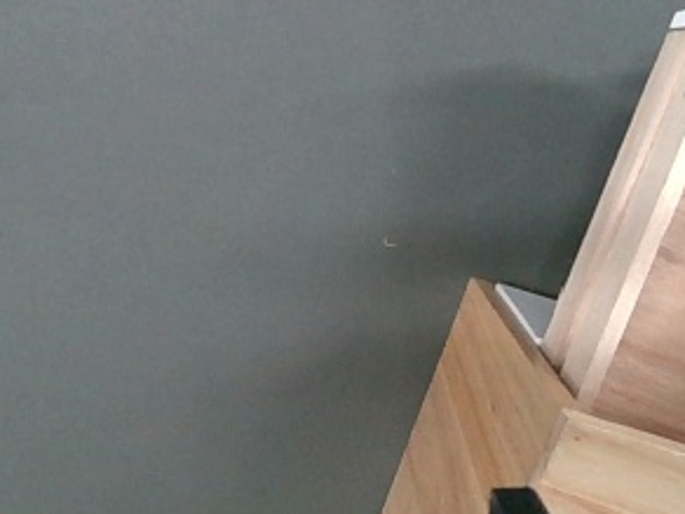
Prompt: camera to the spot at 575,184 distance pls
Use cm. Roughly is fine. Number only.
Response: 58

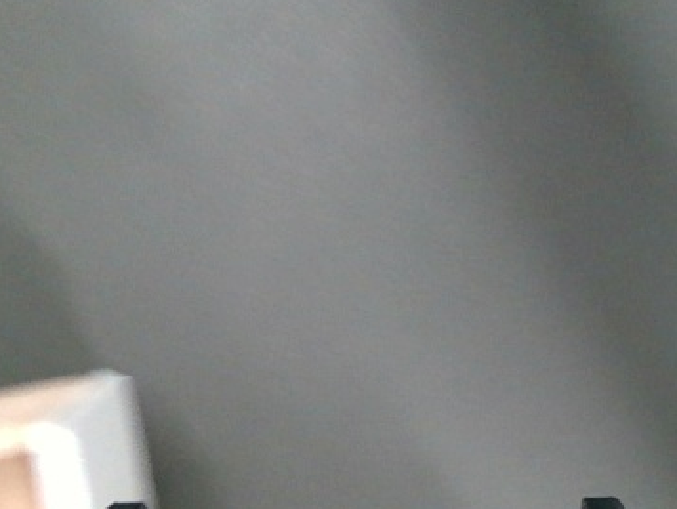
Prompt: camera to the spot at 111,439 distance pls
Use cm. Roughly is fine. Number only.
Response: 31

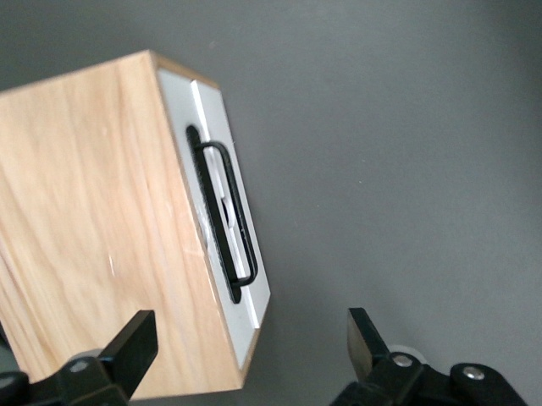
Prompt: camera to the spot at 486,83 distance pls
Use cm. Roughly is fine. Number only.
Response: 44

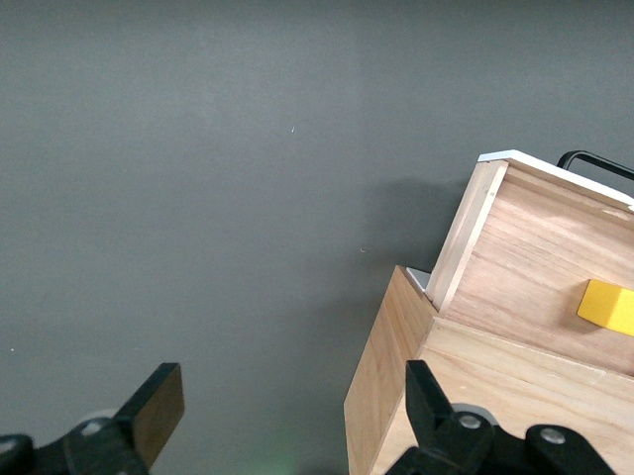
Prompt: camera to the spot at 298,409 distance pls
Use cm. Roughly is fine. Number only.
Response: 65

